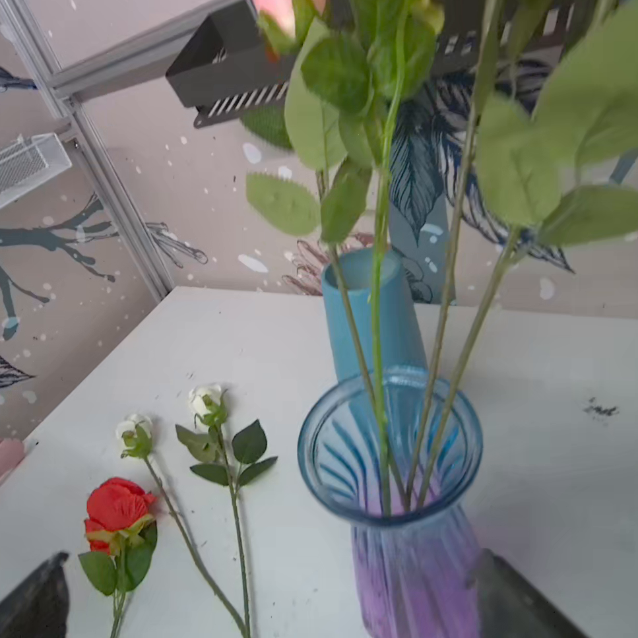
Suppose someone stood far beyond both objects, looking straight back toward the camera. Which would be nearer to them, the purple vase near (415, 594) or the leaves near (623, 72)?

the purple vase

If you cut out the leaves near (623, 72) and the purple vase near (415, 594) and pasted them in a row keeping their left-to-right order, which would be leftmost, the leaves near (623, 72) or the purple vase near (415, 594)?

the purple vase

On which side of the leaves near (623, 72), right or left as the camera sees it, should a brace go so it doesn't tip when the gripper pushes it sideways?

right

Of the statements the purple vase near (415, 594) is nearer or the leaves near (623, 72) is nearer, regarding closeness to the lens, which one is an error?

the purple vase is nearer

